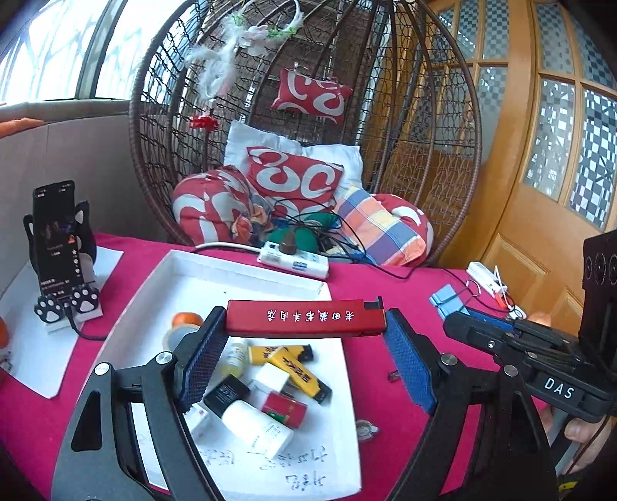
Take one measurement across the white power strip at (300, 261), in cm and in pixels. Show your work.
True size: about 13.0 cm
Endpoints: (260, 251), (328, 269)
Size in the image = sqrt((328 - 260)^2 + (269 - 251)^2) = 70 px
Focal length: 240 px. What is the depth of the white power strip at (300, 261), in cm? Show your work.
Distance from the camera = focal length * true size / size in the image = 240 * 13.0 / 70 = 44.6 cm
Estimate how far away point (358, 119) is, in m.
0.948
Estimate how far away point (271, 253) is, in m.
0.427
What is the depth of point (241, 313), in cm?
11.0
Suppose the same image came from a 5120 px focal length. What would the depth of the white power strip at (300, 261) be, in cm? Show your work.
Distance from the camera = focal length * true size / size in the image = 5120 * 13.0 / 70 = 950.9 cm
